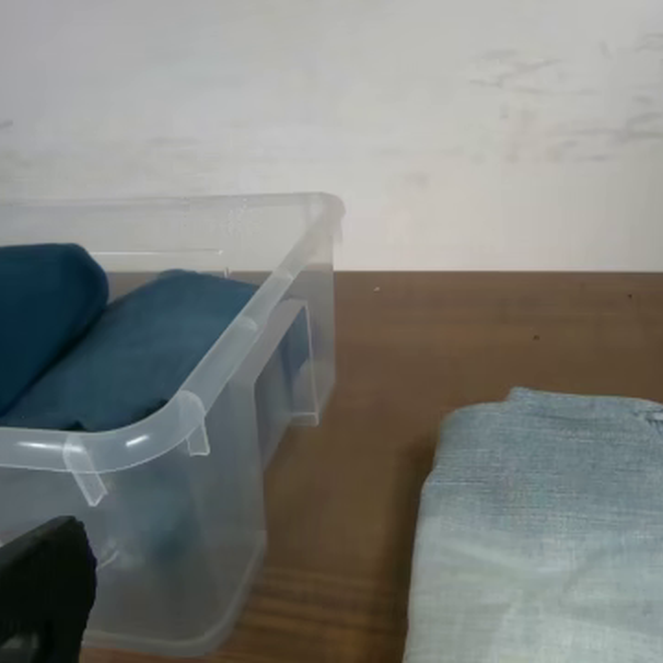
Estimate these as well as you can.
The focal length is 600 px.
> Tell me whether the grey jeans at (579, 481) sits left of the fingers.
no
